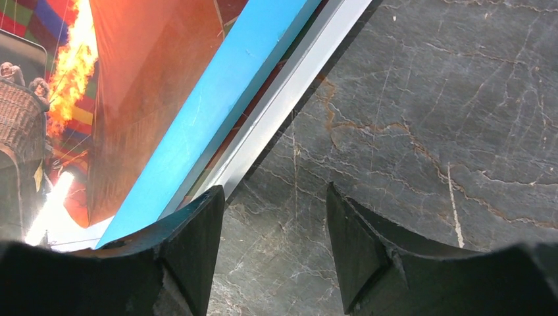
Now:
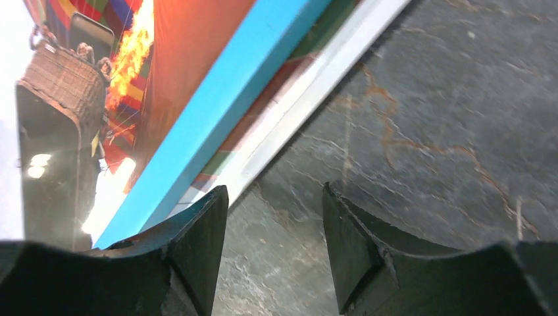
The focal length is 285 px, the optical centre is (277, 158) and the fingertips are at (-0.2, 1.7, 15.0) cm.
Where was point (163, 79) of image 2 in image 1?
[115, 98]
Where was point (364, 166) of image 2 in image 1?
[312, 151]
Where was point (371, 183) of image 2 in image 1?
[320, 167]
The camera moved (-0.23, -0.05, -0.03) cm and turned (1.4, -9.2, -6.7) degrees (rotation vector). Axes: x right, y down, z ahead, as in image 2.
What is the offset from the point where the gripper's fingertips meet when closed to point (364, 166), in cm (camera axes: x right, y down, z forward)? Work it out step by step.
Same point in image 1: (312, 151)
Lens distortion: small
Without the rotation = (312, 151) rotated by (-1.4, 9.2, 6.7) degrees = (360, 165)
Parallax in x = 360 - 364 = -4 px, too small to triangulate
Estimated depth ≈ 14.6 cm
Right of the camera = (x - centre x) * depth / focal length = (364 - 277) * 14.6 / 285 = 4.5 cm
Down from the camera = (y - centre y) * depth / focal length = (166 - 158) * 14.6 / 285 = 0.4 cm
From the fingertips = (right, down, depth) - fingertips = (4.5, 0.4, 14.6) - (-0.2, 1.7, 15.0) = (4.7, -1.3, -0.4) cm
Between the fingers? maybe
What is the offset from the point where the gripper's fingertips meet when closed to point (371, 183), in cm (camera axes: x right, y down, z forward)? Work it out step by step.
Same point in image 1: (320, 167)
Lens distortion: small
Without the rotation = (320, 167) rotated by (-1.4, 9.2, 6.7) degrees = (367, 182)
Parallax in x = 367 - 371 = -4 px, too small to triangulate
Estimated depth ≈ 14.6 cm
Right of the camera = (x - centre x) * depth / focal length = (371 - 277) * 14.6 / 285 = 4.8 cm
Down from the camera = (y - centre y) * depth / focal length = (183 - 158) * 14.6 / 285 = 1.3 cm
From the fingertips = (right, down, depth) - fingertips = (4.8, 1.3, 14.6) - (-0.2, 1.7, 15.0) = (5.0, -0.4, -0.4) cm
Between the fingers? maybe
